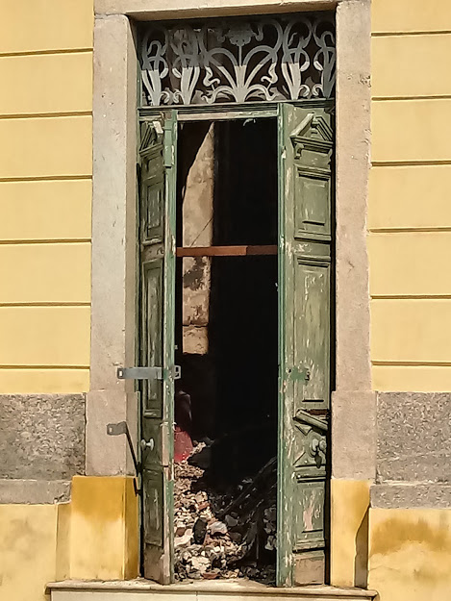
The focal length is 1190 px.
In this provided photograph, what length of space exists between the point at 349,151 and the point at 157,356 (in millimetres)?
1805

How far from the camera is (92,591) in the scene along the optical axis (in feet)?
24.3

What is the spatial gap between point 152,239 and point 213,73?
1.20 m

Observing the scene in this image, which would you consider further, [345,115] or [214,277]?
[214,277]

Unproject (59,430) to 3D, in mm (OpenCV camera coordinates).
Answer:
(-1082, 844, 7727)

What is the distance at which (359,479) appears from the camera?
7.37 metres

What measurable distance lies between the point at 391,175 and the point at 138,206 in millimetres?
1728

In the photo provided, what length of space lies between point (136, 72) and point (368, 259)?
2.05 m

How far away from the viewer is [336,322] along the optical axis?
7539 mm

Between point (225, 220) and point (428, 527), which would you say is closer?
point (428, 527)

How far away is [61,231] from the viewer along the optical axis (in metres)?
7.84

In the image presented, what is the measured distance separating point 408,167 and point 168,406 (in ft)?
6.99

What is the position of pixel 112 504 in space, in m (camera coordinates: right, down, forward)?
(-0.72, 1.31, 7.63)

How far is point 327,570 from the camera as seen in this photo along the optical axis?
7.56 meters

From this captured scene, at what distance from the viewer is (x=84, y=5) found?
7.90 m

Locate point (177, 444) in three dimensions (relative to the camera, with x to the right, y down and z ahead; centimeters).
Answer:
(-44, 131, 1077)

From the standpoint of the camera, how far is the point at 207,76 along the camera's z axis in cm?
799

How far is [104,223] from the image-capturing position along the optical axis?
25.6 ft

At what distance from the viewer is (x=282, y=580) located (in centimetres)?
739

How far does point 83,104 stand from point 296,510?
2.99m

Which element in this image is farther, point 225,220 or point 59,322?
point 225,220
